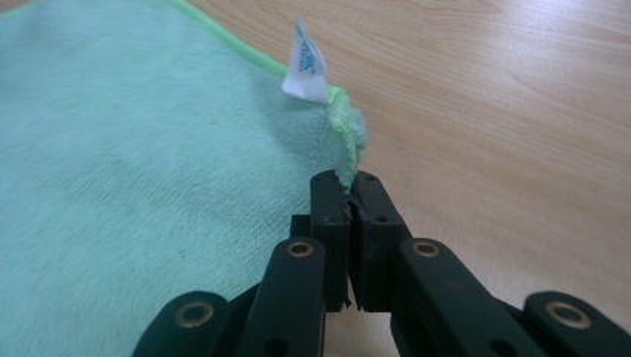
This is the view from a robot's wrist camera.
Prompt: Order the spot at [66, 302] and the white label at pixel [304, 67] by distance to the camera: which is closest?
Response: the spot at [66, 302]

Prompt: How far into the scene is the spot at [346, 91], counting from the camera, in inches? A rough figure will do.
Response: 6 in

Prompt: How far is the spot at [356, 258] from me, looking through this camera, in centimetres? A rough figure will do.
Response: 8 cm

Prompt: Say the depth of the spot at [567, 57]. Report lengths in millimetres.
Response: 163 mm

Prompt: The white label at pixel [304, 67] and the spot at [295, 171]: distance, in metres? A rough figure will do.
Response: 0.05 m

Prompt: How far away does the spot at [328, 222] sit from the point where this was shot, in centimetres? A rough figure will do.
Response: 8 cm

